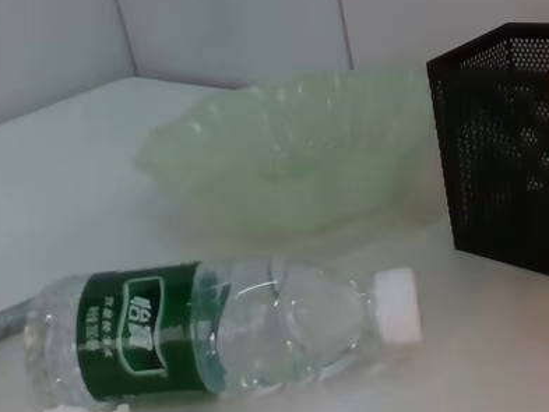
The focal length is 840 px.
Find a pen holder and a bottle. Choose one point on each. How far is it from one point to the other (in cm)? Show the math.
Pen holder: pixel (516, 94), depth ≈ 39.7 cm
Bottle: pixel (236, 326), depth ≈ 36.6 cm
Offset across the image ≈ 16.5 cm
Depth offset = 39.7 - 36.6 = 3.1 cm
Total distance = sqrt(offset across the image^2 + depth offset^2) = sqrt(16.5^2 + 3.1^2) = 16.8 cm
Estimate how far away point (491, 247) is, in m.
0.448
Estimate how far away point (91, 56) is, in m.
1.019
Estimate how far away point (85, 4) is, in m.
1.004
